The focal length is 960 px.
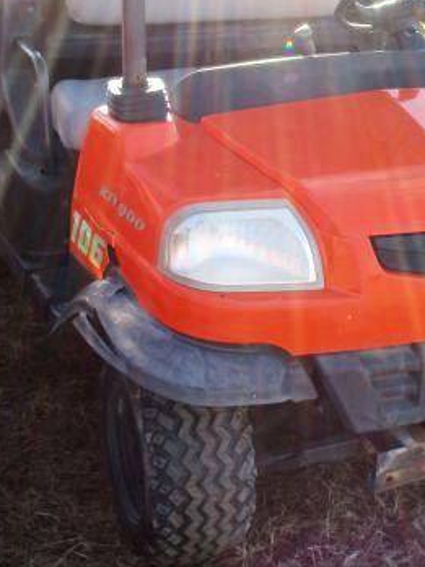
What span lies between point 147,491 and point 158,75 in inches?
61.9

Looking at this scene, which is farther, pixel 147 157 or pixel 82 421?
pixel 82 421

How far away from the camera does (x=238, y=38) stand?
3211mm

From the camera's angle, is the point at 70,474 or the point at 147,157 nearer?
the point at 147,157

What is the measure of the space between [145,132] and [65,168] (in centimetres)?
95

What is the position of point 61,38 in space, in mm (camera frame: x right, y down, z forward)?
(-481, -779, 3039)

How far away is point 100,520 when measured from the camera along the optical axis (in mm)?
2464

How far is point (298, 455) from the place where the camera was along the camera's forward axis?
2132 millimetres

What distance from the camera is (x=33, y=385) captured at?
3045 mm

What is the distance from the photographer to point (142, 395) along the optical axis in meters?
2.12

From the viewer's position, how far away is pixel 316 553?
7.73ft

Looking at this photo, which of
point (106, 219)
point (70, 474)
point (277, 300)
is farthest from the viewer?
point (70, 474)

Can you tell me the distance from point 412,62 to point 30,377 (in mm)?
1573

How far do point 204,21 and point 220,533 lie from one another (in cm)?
175

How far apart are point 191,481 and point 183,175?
2.07 feet

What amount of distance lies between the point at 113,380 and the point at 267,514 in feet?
1.78

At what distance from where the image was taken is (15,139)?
307cm

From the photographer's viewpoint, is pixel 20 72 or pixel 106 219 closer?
pixel 106 219

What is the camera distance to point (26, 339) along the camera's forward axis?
130 inches

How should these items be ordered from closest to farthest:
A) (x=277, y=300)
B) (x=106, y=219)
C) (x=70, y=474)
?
(x=277, y=300) < (x=106, y=219) < (x=70, y=474)

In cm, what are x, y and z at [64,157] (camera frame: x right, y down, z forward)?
(-46, -40, 302)

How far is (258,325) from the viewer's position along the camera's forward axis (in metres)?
1.89

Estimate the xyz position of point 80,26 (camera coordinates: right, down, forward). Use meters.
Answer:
(-0.42, -0.82, 3.06)
